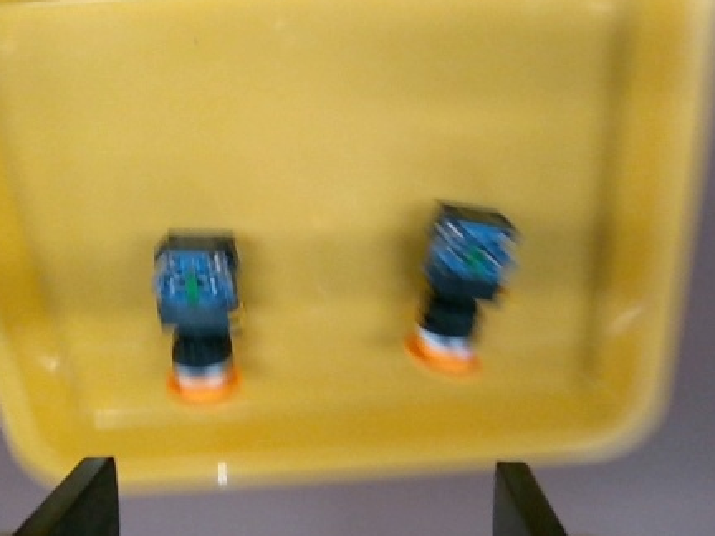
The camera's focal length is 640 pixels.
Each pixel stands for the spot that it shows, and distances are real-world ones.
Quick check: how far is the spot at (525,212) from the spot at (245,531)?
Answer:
~255 millimeters
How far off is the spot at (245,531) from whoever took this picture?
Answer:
I'd estimate 396 millimeters.
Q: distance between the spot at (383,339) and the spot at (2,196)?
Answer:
Just about 198 millimeters.
